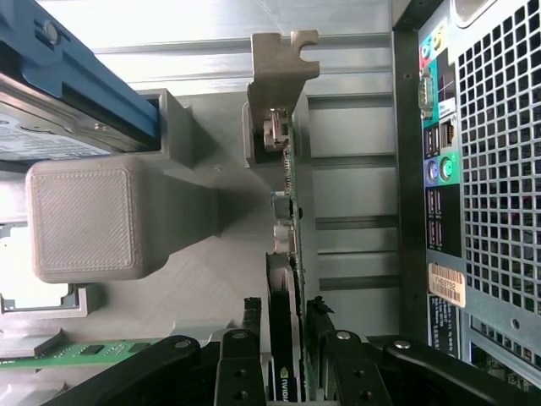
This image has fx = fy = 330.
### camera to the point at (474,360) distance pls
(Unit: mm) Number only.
192

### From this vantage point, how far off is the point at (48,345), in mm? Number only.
202

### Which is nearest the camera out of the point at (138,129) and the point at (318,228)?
point at (138,129)

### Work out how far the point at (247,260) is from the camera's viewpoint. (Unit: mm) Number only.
215

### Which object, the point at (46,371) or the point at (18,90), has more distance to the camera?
point at (46,371)

